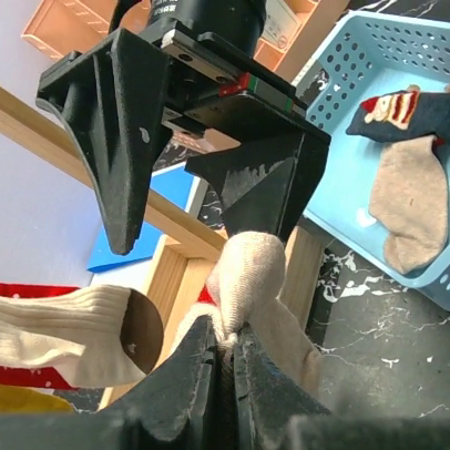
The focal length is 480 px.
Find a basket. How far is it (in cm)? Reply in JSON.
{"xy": [384, 52], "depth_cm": 53.9}
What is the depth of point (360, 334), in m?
0.45
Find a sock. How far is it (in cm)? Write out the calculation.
Location: (409, 185)
Edge pixels: (370, 214), (448, 198)
Span in the image = sqrt((448 - 370)^2 + (214 - 198)^2) = 80 px
True span ≈ 7.2 cm
Depth = focal length * true span / span in the image = 480 * 7.2 / 80 = 43.2 cm
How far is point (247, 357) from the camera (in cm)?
10.5
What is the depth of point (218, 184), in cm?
26.5
